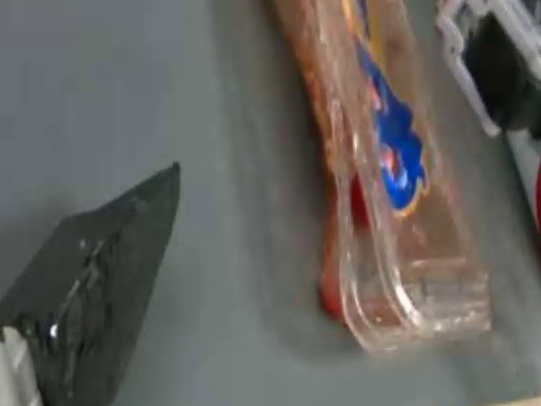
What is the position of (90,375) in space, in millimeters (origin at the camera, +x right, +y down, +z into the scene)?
(-33, 24, 91)

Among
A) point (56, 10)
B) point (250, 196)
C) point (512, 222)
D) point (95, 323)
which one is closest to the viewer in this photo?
point (95, 323)

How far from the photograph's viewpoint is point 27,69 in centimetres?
15.1

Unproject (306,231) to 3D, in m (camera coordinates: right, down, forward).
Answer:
(0.017, 0.009, 0.209)

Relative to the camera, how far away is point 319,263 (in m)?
0.21

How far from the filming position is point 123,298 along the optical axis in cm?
10.4

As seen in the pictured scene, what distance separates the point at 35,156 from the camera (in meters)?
0.14

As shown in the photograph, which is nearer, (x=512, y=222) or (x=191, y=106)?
(x=191, y=106)

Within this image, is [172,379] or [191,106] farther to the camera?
[191,106]

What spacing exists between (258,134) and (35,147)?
9.1 centimetres

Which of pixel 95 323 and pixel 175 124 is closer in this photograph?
pixel 95 323

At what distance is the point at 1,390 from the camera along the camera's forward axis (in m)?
0.07

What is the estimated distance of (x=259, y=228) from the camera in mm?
191

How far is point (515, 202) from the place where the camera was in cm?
37.8

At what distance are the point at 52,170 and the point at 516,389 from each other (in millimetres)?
264

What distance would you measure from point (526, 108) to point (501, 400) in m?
0.13

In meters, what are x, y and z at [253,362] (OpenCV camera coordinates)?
(-0.005, 0.042, 0.167)

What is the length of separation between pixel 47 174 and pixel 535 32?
0.632 ft

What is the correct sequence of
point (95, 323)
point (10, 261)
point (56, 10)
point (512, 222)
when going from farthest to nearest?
point (512, 222) → point (56, 10) → point (10, 261) → point (95, 323)

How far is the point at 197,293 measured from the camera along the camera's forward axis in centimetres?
16.2

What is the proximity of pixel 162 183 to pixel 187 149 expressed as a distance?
0.185 ft

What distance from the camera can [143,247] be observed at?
0.11m

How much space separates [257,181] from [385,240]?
0.185ft
